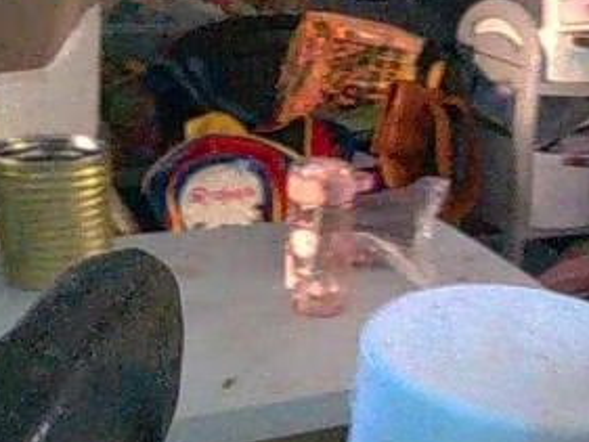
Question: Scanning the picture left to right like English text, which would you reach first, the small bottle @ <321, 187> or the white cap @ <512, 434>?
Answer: the small bottle

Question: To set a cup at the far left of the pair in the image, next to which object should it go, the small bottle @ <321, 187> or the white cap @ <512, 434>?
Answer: the small bottle

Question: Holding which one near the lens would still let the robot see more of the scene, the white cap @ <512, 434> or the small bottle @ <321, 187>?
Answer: the white cap

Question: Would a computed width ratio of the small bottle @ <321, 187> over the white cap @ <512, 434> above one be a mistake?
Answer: no

